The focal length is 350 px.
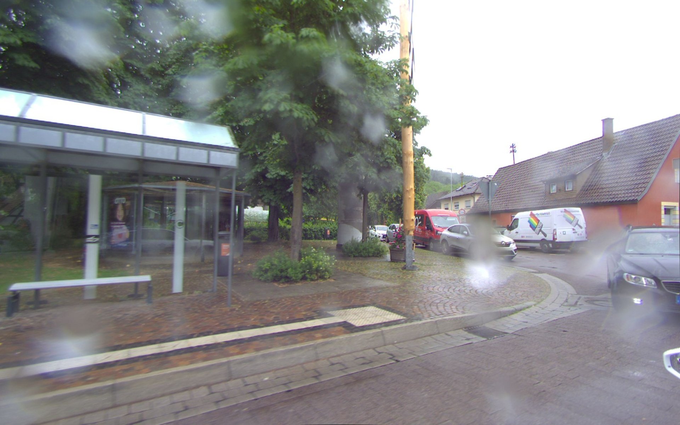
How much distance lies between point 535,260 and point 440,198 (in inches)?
1969

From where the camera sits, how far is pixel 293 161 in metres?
8.65

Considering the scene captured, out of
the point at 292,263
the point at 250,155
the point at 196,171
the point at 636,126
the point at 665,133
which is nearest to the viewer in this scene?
the point at 196,171

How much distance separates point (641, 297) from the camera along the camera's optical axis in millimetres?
5637

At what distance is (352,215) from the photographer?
17.6 m

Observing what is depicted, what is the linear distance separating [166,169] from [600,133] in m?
28.3

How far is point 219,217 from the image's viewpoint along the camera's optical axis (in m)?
16.2

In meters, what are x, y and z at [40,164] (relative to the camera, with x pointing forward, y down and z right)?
(5.70, -0.80, -4.94)

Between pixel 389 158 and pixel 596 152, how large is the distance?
20.4 m

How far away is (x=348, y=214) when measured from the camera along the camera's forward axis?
17504 mm

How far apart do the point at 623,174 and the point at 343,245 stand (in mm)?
19112

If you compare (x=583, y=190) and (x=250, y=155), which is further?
(x=583, y=190)

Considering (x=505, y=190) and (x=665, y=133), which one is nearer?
(x=665, y=133)

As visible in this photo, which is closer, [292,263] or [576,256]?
[292,263]

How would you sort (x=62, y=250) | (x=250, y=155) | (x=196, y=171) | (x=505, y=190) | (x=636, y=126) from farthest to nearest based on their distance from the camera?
(x=505, y=190) → (x=636, y=126) → (x=250, y=155) → (x=62, y=250) → (x=196, y=171)

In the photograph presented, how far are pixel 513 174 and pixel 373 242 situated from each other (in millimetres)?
25404

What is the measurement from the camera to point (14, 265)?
950 cm

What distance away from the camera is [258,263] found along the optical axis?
8455mm

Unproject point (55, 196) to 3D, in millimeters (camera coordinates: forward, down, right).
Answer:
(19268, -1005, -15896)

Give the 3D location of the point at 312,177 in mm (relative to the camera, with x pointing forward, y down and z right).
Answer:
(14510, -1495, -1262)

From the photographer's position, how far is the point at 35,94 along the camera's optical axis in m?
5.07

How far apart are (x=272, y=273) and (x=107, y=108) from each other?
4.55 metres

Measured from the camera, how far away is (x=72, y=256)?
1165 centimetres
